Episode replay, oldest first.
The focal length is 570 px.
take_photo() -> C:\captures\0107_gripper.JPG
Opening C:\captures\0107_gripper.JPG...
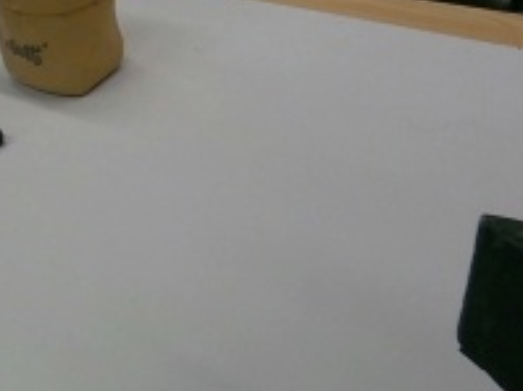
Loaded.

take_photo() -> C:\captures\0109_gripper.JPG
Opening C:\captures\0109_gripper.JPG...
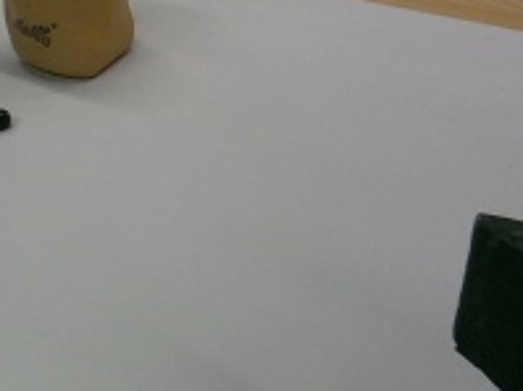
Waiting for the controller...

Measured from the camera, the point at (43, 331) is 217 millimeters away.
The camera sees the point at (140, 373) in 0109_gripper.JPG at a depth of 207 millimeters.
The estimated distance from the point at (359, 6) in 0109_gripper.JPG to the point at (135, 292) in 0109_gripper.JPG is 289 millimeters.
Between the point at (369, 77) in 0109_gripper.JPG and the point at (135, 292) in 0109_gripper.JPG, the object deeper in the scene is the point at (369, 77) in 0109_gripper.JPG.
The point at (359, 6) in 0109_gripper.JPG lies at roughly 429 millimeters from the camera.
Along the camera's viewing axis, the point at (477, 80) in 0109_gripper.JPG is 358 millimeters out.
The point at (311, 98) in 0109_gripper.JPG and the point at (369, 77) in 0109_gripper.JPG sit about 42 millimeters from each other.
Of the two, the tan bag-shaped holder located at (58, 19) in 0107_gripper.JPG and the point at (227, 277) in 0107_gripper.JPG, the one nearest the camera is the point at (227, 277) in 0107_gripper.JPG.
